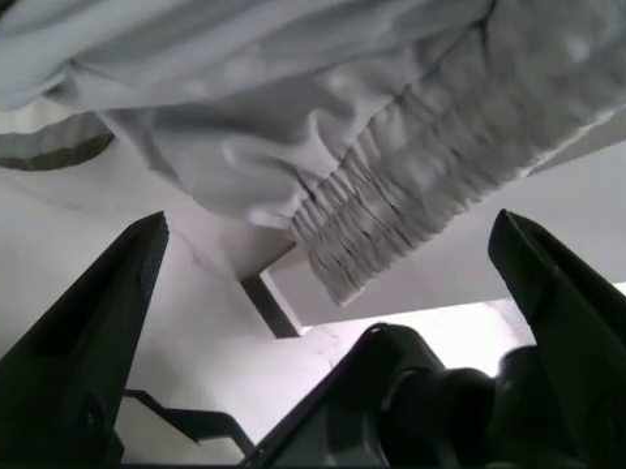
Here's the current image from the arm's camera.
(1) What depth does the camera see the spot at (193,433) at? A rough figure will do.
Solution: 53 centimetres
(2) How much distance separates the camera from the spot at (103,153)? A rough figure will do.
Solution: 78 centimetres
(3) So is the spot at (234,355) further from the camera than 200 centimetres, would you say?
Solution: No
